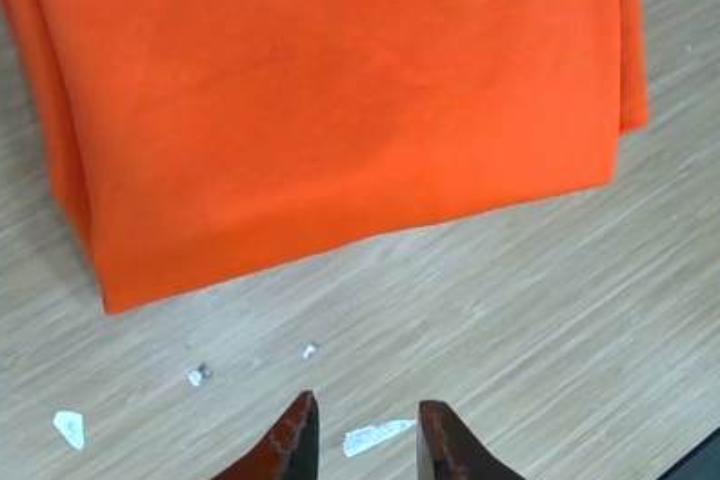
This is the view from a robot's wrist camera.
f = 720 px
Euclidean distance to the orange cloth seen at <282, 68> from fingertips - 0.131 metres
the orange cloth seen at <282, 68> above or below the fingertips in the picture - above
